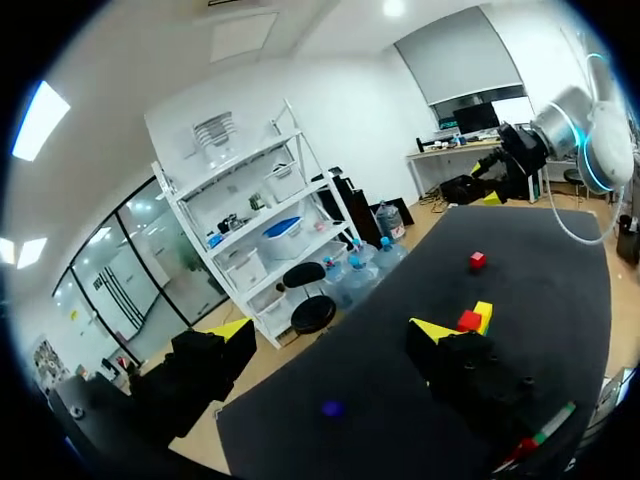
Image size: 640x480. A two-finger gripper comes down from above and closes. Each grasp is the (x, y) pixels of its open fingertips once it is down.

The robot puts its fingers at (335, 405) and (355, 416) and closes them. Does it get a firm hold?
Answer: No

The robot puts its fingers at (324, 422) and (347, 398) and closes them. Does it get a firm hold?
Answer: Yes

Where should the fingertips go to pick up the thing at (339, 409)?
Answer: [[326, 420], [343, 400]]

